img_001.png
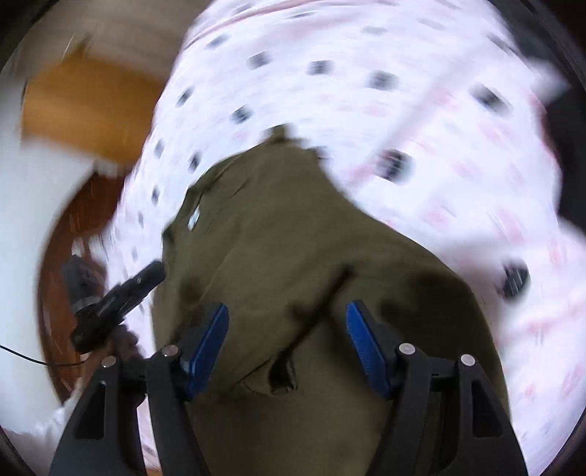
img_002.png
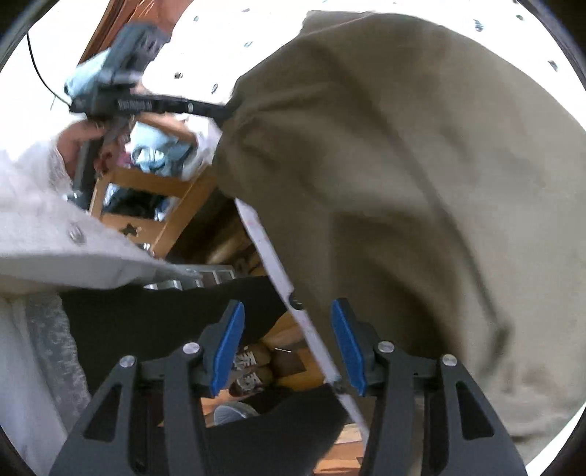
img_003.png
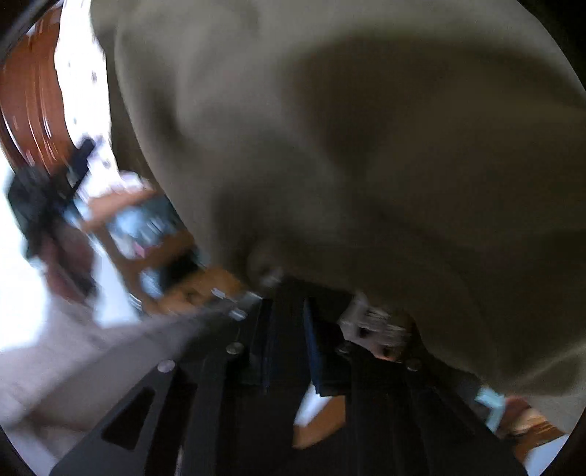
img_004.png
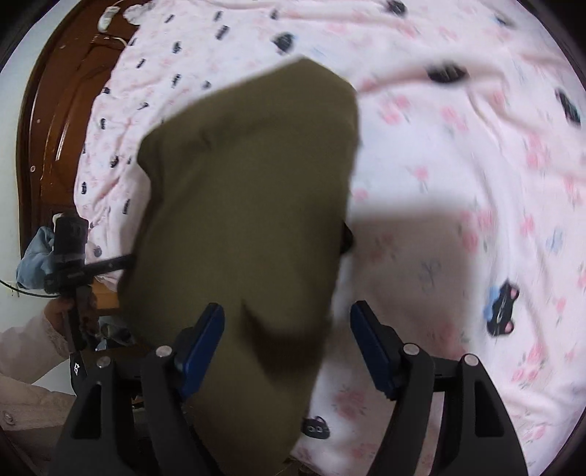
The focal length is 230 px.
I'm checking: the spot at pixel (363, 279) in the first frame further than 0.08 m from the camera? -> Yes
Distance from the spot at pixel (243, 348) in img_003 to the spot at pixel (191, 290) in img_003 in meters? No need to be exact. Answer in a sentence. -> Measured in 3D, the distance from the spot at pixel (191, 290) in img_003 to the spot at pixel (243, 348) in img_003 is 0.63 m.
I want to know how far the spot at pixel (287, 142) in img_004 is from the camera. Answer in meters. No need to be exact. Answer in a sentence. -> The spot at pixel (287, 142) in img_004 appears at a camera distance of 0.16 m.
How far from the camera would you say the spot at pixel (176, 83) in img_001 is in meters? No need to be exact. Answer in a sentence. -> Along the camera's viewing axis, the spot at pixel (176, 83) in img_001 is 0.38 m out.
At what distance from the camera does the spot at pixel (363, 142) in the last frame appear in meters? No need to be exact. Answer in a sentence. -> Relative to the camera, the spot at pixel (363, 142) in the last frame sits at a depth of 0.16 m.
